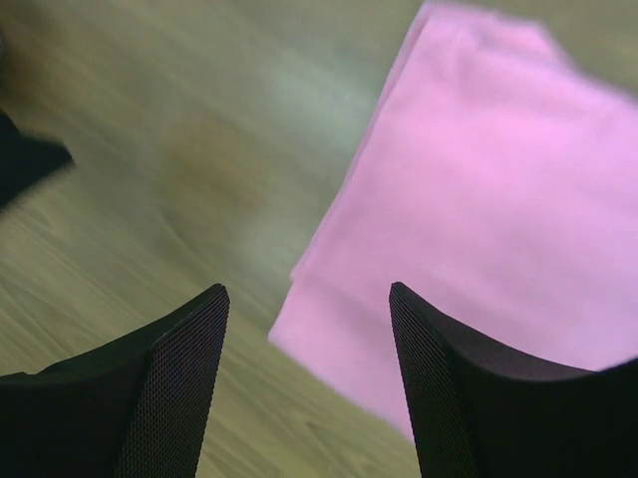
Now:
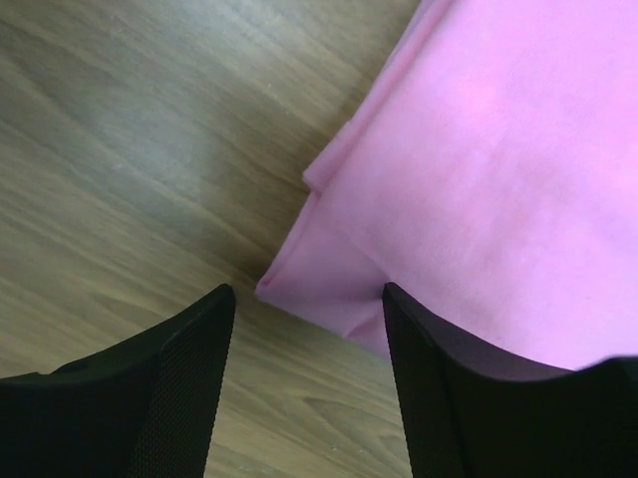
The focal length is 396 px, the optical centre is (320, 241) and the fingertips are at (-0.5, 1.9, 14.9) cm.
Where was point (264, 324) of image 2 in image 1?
[277, 363]
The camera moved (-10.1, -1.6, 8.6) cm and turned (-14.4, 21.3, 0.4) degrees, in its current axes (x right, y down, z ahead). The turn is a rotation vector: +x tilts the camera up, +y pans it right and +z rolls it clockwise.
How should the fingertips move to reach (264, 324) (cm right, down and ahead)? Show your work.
Match in image 1: (277, 363)
Lens distortion: small
Corrected for the turn = (277, 363) rotated by (14.4, -21.3, -0.4) degrees = (120, 267)
Shift in x = 120 - 264 = -144 px
Pixels from centre = 120 - 320 = -200 px
Depth = (focal length · move right - pixels from centre · move ahead) / shift = (396 · (-10.1) - (-200) · 8.6) / (-144) = (-3999.6 - (-1720)) / (-144) = -2279.6 / (-144) = 15.8 cm
Right of the camera = (x - centre x) · depth / focal length = (264 - 320) · 15.8 / 396 = -2.2 cm
Down from the camera = (y - centre y) · depth / focal length = (324 - 241) · 15.8 / 396 = 3.3 cm
Offset = (right, down, depth) - fingertips = (-2.2, 3.3, 15.8) - (-0.5, 1.9, 14.9) = (-1.7, 1.4, 0.9) cm
Between the fingers? maybe
